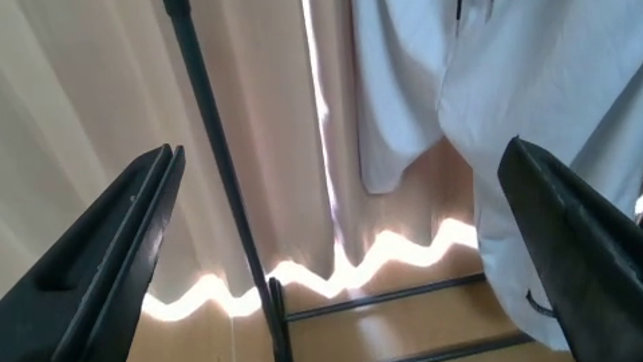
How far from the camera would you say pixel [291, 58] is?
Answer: 63.9 cm
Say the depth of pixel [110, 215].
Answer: 11.0 cm
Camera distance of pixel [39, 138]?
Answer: 63.9 cm
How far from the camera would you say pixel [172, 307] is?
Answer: 95.9 cm
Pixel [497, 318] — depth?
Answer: 91.9 cm
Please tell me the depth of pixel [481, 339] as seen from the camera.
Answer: 89.0 cm
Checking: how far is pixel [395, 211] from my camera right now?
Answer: 96.9 cm
